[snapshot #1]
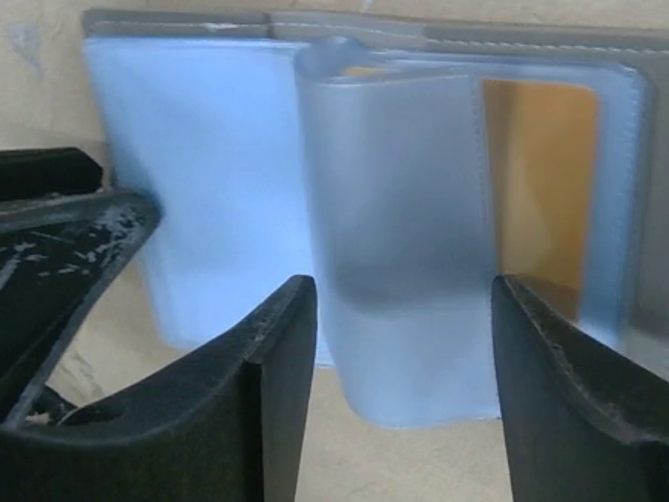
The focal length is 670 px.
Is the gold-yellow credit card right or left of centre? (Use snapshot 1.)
right
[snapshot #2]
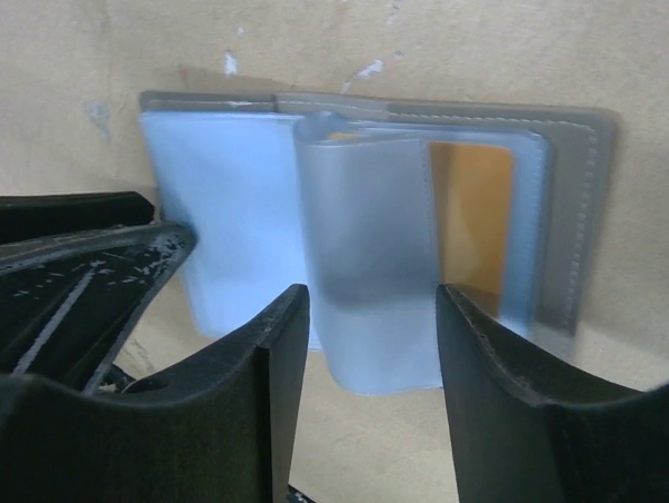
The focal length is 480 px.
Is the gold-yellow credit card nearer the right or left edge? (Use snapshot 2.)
right
